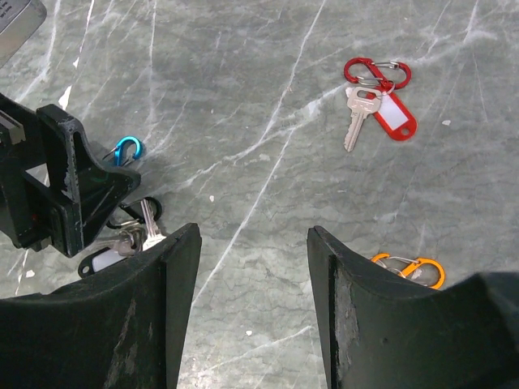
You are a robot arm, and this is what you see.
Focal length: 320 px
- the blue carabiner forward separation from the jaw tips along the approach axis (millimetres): 131
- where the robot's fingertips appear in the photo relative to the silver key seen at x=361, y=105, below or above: below
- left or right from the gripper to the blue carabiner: left
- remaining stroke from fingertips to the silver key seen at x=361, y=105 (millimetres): 131
